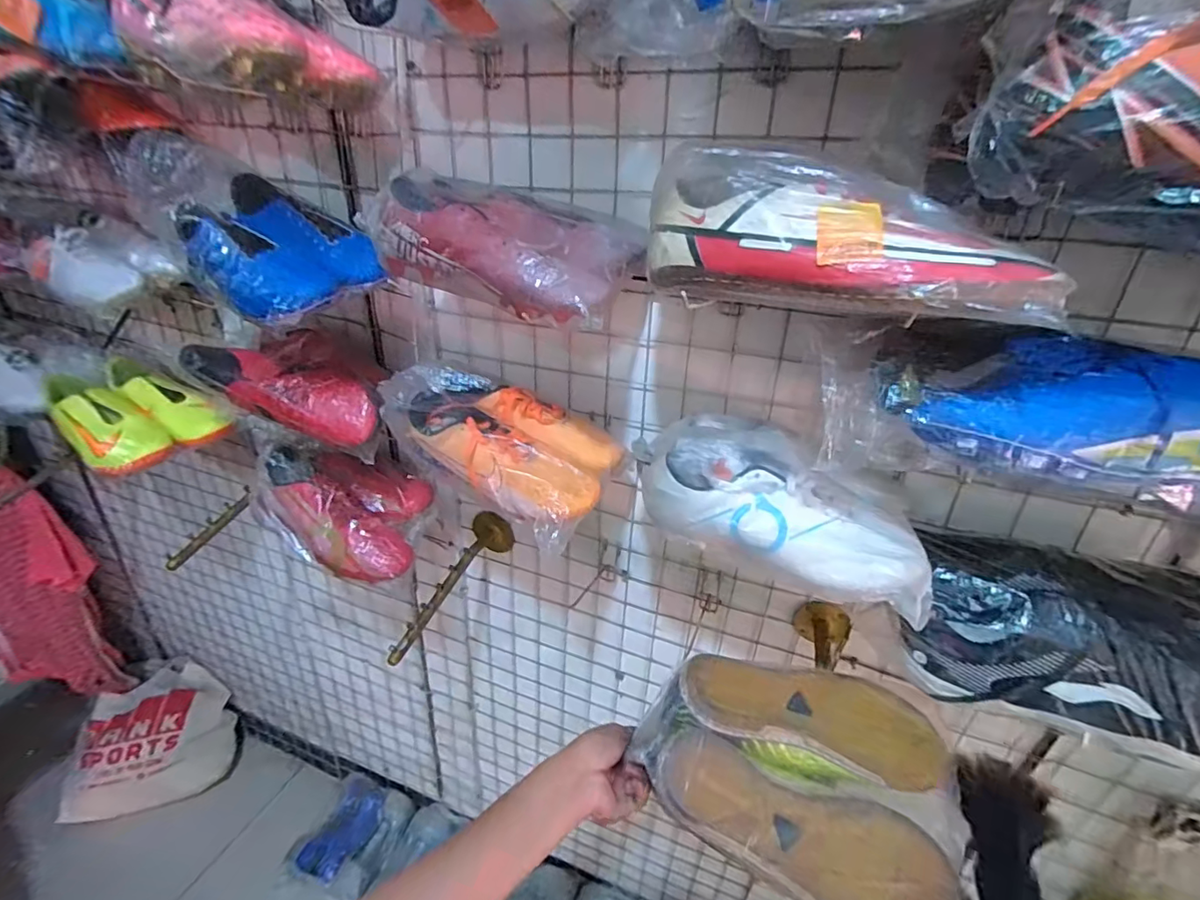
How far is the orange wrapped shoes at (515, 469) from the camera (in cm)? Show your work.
Endpoints: (405, 369), (592, 510)
True size ≈ 26.8 cm
Size in pixels = √((592 - 405)² + (510 - 369)²) = 234 px
Focal length ≈ 530 px
Distance from the camera = focal length × true size / size in pixels = 530 × 26.8 / 234 = 60.7 cm
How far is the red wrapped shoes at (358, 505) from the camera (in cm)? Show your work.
Endpoints: (263, 462), (432, 502)
True size ≈ 24.5 cm
Size in pixels = √((432 - 263)² + (502 - 462)²) = 174 px
Distance from the camera = focal length × true size / size in pixels = 530 × 24.5 / 174 = 74.6 cm
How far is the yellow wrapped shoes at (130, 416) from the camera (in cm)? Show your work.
Endpoints: (70, 447), (222, 404)
True size ≈ 25.3 cm
Size in pixels = √((222 - 70)² + (447 - 404)²) = 158 px
Distance from the camera = focal length × true size / size in pixels = 530 × 25.3 / 158 = 84.9 cm
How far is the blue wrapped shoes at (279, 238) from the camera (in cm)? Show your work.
Endpoints: (209, 291), (357, 229)
True size ≈ 18.0 cm
Size in pixels = √((357 - 209)² + (291 - 229)²) = 160 px
Distance from the camera = focal length × true size / size in pixels = 530 × 18.0 / 160 = 59.6 cm
